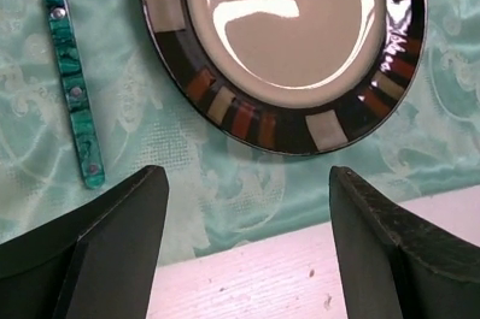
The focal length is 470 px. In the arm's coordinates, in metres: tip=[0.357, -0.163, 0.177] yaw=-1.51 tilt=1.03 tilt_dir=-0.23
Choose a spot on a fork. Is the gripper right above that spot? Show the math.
Fork: pixel (56, 9)
Spot straight below the gripper: (145, 167)
Gap right in the image ≈ -0.053 m
Gap up in the image ≈ 0.092 m
Image right, in the arm's axes = (cos(yaw), sin(yaw)) = (cos(-1.51), sin(-1.51)) = (0.061, -0.998)
Image up, in the arm's axes = (-sin(yaw), cos(yaw)) = (0.998, 0.061)
Move = gap right × image right + gap up × image up = -0.053 × (0.061, -0.998) + 0.092 × (0.998, 0.061) = (0.089, 0.059) m
Goal = tip + move = (0.357, -0.163) + (0.089, 0.059) = (0.446, -0.104) m
Length of the move = √(0.089² + 0.059²) = 0.107 m
Lined up (within 0.02 m)? 0.107 ≥ 0.02, so no
